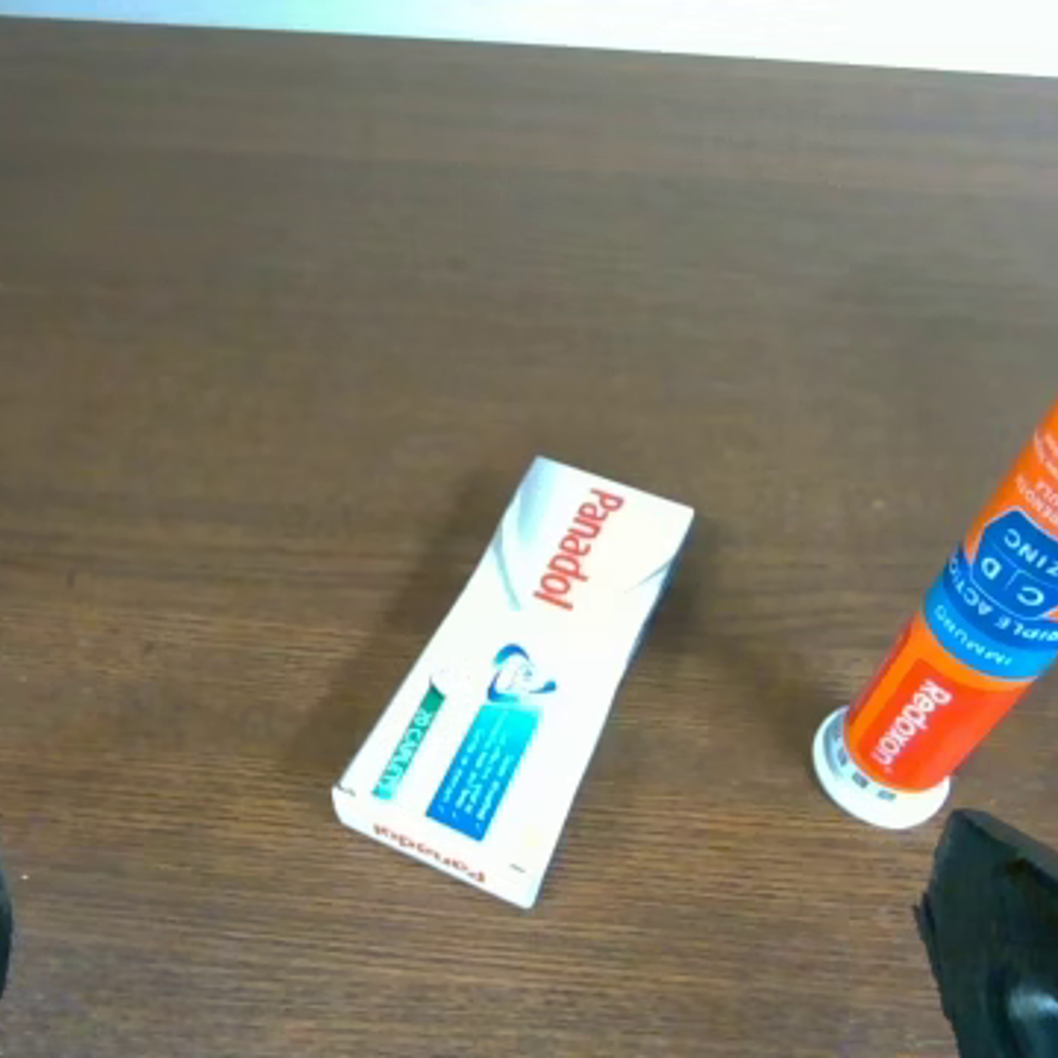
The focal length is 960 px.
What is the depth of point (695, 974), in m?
0.218
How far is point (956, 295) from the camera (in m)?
0.404
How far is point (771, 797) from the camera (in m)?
0.248
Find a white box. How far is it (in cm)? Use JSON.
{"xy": [456, 789], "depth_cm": 21.6}
